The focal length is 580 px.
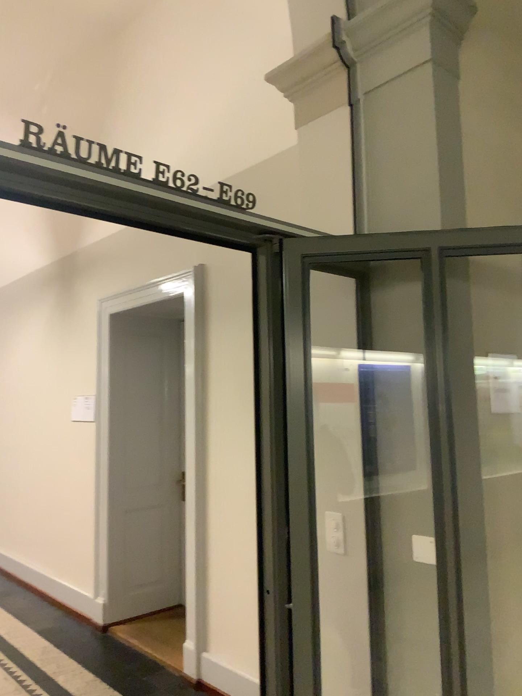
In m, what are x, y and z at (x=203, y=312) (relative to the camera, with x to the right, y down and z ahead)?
(-0.35, -0.17, 3.59)

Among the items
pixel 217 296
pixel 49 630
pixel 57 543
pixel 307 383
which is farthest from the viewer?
pixel 57 543

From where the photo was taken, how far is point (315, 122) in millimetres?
2297

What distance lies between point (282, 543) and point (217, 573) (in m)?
1.91

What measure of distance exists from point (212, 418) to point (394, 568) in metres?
1.73

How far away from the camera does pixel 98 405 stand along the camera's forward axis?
446 centimetres

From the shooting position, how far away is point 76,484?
4629 mm

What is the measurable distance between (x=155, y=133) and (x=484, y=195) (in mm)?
2850

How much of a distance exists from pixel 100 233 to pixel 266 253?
11.1 ft

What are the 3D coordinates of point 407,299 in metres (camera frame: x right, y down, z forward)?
(0.51, -0.14, 2.00)

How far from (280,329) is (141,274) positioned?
275 cm

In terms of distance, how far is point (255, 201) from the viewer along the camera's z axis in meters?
3.22

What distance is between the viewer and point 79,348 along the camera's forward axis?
470cm

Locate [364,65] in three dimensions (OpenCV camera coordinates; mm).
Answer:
(379, -998, 2096)

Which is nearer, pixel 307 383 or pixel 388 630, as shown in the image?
pixel 307 383

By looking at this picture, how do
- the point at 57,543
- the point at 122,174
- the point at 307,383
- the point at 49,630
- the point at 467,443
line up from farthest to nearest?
the point at 57,543 > the point at 49,630 > the point at 467,443 > the point at 307,383 > the point at 122,174

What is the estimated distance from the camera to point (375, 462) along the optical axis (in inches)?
79.1

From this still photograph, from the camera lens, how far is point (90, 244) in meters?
4.88

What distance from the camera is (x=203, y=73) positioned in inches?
149

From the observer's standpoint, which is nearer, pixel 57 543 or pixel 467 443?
pixel 467 443

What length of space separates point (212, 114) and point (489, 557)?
9.78 feet

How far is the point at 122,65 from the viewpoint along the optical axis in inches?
181

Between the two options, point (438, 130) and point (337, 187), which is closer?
point (438, 130)
